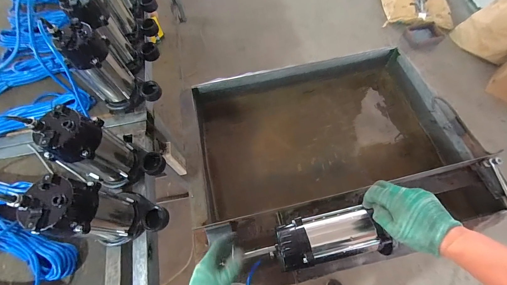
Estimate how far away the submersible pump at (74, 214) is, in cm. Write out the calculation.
Endpoints: (0, 196), (163, 228)
Real size: about 33.3 cm
Size in pixels = sqrt((163 - 0)^2 + (228 - 196)^2) = 166 px
Focal length: about 240 px
Distance = focal length * real size / size in pixels = 240 * 33.3 / 166 = 48.1 cm
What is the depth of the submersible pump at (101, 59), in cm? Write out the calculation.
Endpoints: (41, 18), (138, 106)
Real size: about 34.0 cm
Size in pixels = sqrt((138 - 41)^2 + (106 - 18)^2) = 131 px
Distance = focal length * real size / size in pixels = 240 * 34.0 / 131 = 62.3 cm
